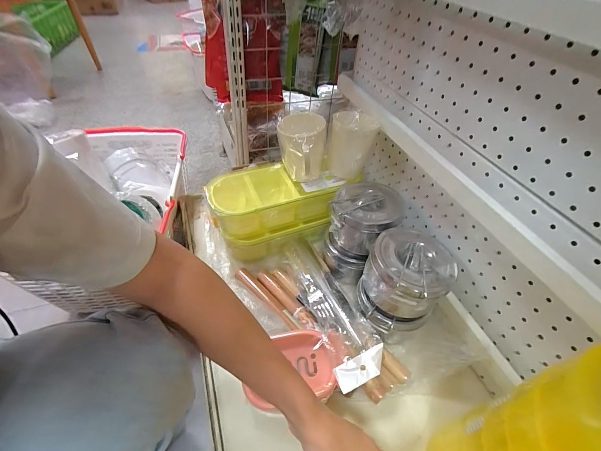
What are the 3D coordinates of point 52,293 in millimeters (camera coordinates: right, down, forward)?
(-471, 129, 565)

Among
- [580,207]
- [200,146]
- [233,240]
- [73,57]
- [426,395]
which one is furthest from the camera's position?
[73,57]

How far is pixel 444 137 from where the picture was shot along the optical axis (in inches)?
17.36

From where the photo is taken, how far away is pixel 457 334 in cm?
44.8

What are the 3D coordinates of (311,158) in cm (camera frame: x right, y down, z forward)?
(1.8, -11.4, 50.3)

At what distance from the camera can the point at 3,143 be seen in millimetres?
188

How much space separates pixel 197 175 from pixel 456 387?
3.042ft

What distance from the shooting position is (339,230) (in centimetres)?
51.4

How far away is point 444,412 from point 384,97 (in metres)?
0.531

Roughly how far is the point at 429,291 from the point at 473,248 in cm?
10.4

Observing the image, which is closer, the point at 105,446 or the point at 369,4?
the point at 105,446

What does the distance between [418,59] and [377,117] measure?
10.7 cm

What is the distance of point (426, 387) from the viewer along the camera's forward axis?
1.531 ft

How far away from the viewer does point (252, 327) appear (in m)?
0.327

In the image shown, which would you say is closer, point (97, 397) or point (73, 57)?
point (97, 397)

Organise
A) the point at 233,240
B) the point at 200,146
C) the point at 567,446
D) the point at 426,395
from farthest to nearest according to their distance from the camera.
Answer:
1. the point at 200,146
2. the point at 233,240
3. the point at 426,395
4. the point at 567,446

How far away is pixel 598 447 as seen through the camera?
7.78 inches

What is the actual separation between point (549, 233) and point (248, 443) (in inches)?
18.12

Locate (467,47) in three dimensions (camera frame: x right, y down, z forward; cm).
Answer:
(20.9, -22.3, 37.3)

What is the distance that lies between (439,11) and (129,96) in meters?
1.402

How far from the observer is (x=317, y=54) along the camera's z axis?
0.705 meters

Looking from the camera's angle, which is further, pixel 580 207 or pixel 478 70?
pixel 478 70

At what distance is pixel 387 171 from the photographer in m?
0.611
